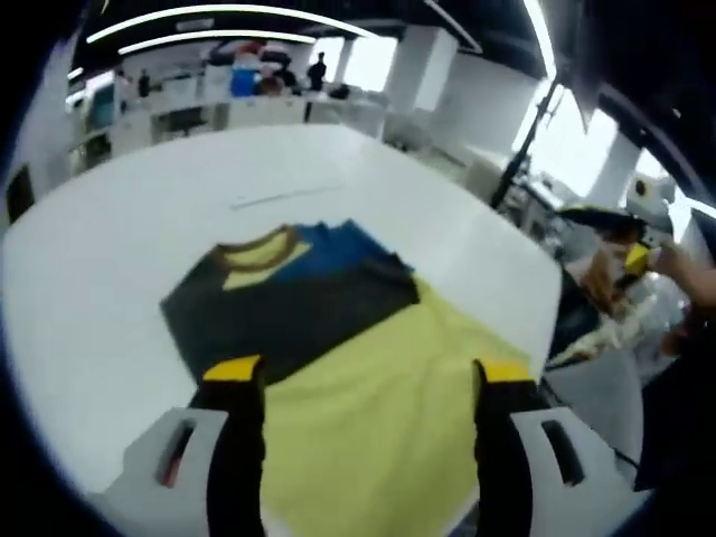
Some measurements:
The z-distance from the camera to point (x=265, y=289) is 277 mm.
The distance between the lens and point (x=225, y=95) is 1494 mm.
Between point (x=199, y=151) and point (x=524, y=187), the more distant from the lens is point (x=524, y=187).
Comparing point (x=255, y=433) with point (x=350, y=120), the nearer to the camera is point (x=255, y=433).
